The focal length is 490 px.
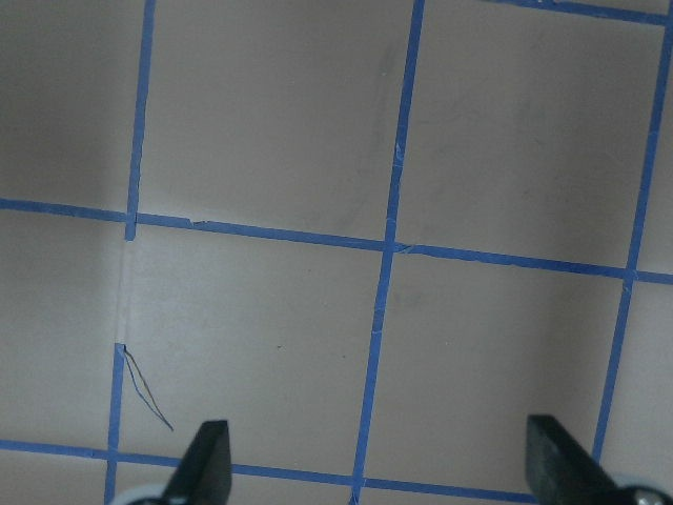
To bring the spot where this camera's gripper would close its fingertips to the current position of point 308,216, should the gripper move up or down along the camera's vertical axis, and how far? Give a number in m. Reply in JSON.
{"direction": "up", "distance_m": 0.092}

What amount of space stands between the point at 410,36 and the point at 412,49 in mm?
12

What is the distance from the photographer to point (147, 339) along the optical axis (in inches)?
18.74

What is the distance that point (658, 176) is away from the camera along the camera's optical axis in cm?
46.7

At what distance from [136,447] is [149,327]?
0.124 metres

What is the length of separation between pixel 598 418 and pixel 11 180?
61.8 centimetres

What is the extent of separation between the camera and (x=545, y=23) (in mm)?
450

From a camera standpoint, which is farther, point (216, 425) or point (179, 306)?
point (179, 306)

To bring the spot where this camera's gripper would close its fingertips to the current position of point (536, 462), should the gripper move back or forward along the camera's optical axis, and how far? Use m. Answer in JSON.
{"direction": "back", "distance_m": 0.023}

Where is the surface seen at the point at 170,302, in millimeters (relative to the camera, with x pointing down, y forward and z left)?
(48, 472, 162)

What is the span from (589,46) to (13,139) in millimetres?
544

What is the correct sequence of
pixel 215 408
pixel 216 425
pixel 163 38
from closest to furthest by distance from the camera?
pixel 216 425 < pixel 163 38 < pixel 215 408

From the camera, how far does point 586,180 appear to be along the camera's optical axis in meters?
0.466

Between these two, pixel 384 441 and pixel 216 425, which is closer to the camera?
pixel 216 425

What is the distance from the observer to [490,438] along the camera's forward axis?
493mm

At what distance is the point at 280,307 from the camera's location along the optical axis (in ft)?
1.557

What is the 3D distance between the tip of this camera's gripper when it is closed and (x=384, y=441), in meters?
0.358

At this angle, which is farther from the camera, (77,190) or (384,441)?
(384,441)

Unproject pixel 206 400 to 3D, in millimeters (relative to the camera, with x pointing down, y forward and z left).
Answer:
(146, 483, 130)

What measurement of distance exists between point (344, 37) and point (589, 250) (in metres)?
0.309

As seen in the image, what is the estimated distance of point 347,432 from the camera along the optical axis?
489mm

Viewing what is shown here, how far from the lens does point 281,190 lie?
463 mm

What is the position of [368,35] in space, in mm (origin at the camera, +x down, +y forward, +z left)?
(-199, 449, -27)

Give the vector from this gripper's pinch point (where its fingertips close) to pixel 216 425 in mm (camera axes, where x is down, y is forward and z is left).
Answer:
(-8, -20, 47)

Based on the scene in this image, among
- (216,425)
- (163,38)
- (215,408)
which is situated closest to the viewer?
(216,425)

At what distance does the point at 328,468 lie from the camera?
0.493m

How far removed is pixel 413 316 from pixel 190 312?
0.217 m
